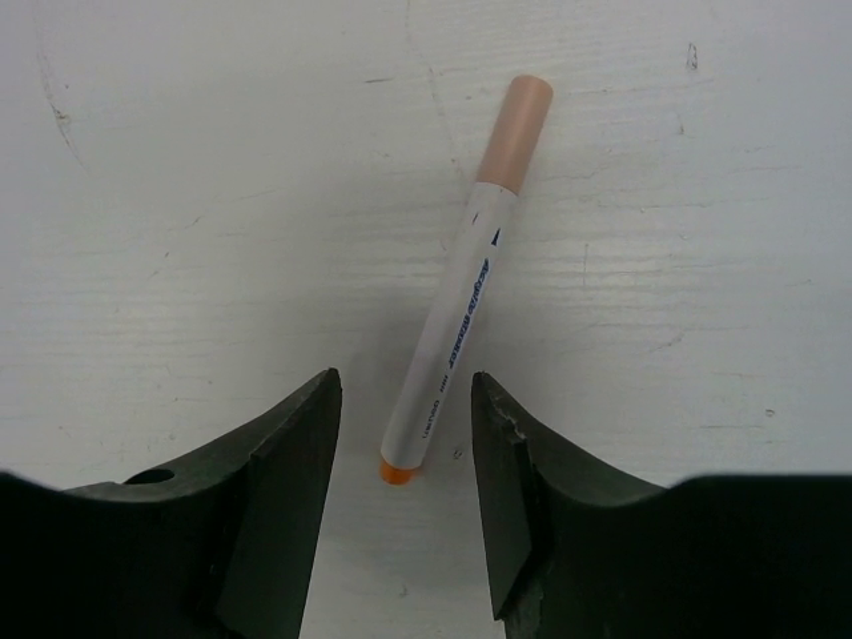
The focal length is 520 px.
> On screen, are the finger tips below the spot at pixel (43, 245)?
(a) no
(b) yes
(b)
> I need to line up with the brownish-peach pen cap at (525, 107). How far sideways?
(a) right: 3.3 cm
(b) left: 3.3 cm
(a)
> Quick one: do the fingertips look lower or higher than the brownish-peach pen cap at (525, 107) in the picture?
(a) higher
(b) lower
(b)
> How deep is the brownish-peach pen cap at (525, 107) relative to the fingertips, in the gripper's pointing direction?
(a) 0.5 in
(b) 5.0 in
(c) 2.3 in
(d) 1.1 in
(c)
